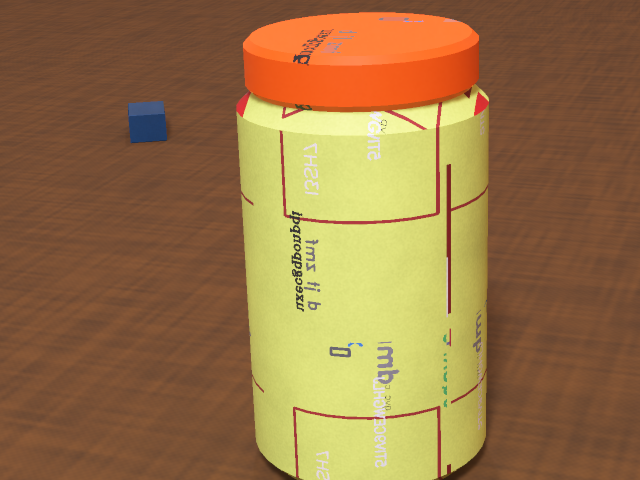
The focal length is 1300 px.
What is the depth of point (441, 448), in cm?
37.7
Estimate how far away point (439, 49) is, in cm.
34.3
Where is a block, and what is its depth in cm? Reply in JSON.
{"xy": [147, 122], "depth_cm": 75.5}
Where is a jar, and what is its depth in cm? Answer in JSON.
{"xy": [366, 244], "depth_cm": 34.9}
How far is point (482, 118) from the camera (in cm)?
35.9
